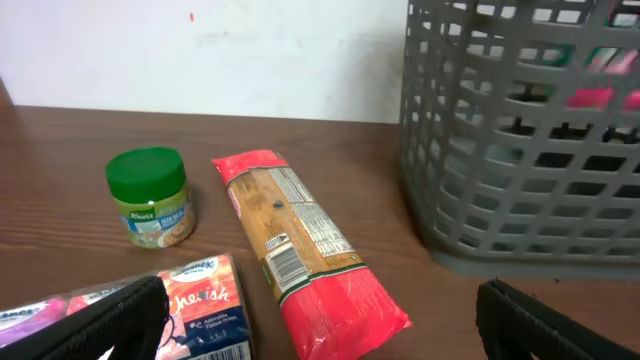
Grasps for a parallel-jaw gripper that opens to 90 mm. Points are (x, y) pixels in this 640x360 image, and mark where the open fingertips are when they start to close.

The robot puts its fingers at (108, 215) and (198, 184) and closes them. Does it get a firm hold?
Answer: Yes

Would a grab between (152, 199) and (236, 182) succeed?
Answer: No

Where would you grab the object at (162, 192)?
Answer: [[101, 202], [197, 178]]

